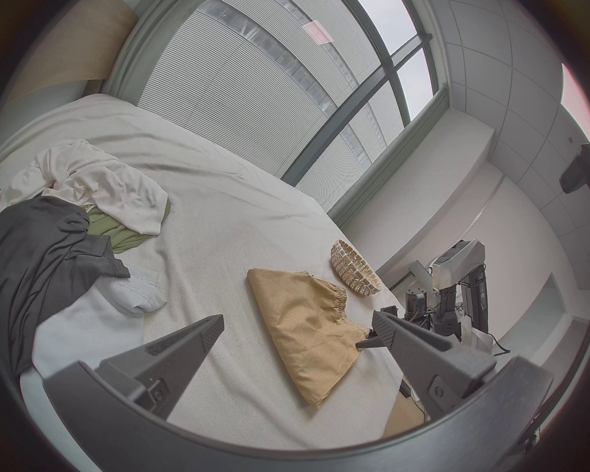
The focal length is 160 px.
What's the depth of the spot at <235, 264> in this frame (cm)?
31.2 centimetres

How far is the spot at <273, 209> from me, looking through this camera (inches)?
25.8 inches

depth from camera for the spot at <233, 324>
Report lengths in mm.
219 millimetres

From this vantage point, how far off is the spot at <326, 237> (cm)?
89.0 centimetres

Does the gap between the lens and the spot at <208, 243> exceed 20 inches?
no

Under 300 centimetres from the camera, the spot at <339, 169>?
yes

